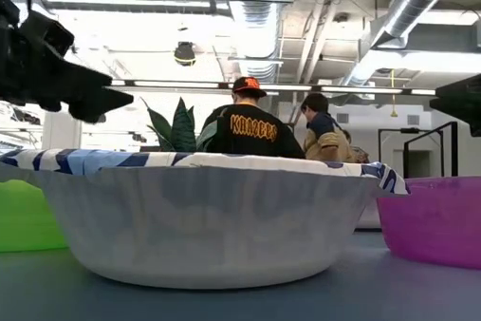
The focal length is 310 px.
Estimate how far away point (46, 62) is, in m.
0.350
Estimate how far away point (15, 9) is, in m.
0.412
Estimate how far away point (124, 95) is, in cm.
42.9
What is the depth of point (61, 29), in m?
0.402
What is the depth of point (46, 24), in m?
0.382
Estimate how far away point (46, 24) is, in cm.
38.2
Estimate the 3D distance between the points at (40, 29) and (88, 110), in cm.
10.7
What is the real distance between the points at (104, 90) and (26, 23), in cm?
11.1
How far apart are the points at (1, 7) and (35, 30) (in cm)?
6.5
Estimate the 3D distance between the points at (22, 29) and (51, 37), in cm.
7.5
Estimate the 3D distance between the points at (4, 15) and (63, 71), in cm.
14.0
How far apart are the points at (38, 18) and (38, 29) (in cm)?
1.5
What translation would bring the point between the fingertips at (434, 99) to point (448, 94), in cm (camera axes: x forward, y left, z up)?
-2.8, -0.4, 0.0
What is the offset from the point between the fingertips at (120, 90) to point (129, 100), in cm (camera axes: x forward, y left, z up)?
2.9, 0.1, -0.6
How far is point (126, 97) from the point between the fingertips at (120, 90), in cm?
3.0
